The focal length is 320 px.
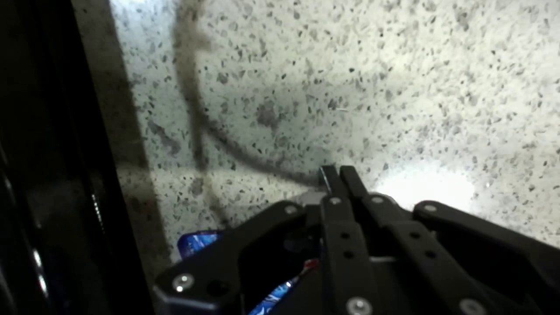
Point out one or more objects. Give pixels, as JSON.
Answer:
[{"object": "blue foil", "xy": [197, 242]}]

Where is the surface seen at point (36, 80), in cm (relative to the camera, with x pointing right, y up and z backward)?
(-10.3, 3.3, -13.5)

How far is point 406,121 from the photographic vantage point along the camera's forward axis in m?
0.175

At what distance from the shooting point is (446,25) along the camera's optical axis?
0.163m

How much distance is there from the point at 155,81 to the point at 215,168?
0.056 m

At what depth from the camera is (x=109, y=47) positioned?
163 mm

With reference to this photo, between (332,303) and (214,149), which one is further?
(214,149)

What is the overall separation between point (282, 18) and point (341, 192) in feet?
0.299

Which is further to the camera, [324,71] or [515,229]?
[515,229]

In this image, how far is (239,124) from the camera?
174mm

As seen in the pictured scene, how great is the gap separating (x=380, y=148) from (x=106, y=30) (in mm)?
156

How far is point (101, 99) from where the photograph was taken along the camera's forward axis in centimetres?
17.0

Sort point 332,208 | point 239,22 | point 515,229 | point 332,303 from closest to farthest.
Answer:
1. point 332,303
2. point 332,208
3. point 239,22
4. point 515,229

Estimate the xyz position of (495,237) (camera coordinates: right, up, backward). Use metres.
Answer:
(0.069, -0.026, -0.104)

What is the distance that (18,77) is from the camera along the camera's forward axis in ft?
0.412

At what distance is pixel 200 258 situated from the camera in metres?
0.094

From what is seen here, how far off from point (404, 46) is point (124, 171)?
0.541 feet

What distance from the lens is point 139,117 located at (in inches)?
6.79
